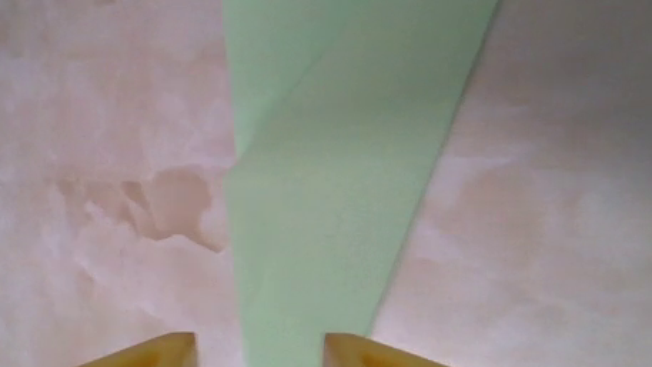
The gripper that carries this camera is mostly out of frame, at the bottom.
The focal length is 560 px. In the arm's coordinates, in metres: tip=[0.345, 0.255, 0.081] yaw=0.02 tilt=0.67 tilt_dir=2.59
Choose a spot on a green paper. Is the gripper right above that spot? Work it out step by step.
Green paper: at (357, 27)
Going straight down, the gripper lands at: (404, 253)
Gap right in the picture ~ -0.014 m
Gap up in the picture ~ 0.061 m
Picture right, in the arm's axes = (cos(yaw), sin(yaw)) = (cos(0.02), sin(0.02)) = (1.000, 0.020)
Picture up, in the arm's axes = (-sin(yaw), cos(yaw)) = (-0.020, 1.000)
Move = gap right * picture right + gap up * picture up = -0.014 * (1.000, 0.020) + 0.061 * (-0.020, 1.000) = (-0.015, 0.061) m
New position = tip + move = (0.345, 0.255) + (-0.015, 0.061) = (0.330, 0.316) m
Distance to move = sqrt((-0.015)**2 + 0.061**2) = 0.063 m
Lined up (within 0.02 m)? 0.063 >= 0.02, so no
